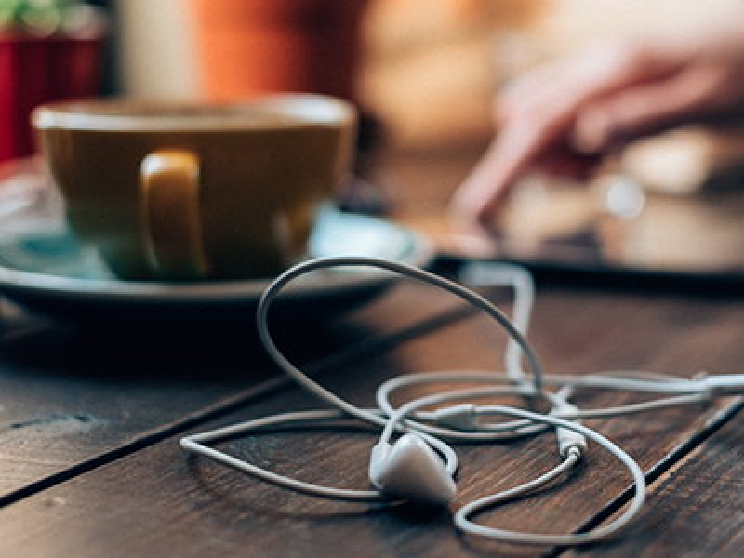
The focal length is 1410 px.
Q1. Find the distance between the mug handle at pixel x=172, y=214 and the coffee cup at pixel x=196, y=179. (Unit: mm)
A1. 14 mm

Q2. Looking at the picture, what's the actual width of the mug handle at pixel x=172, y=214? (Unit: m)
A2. 0.017 m

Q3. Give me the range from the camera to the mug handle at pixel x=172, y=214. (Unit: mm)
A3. 419 mm

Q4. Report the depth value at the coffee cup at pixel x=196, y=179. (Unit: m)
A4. 0.425 m

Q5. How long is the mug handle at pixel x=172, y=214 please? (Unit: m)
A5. 0.038 m

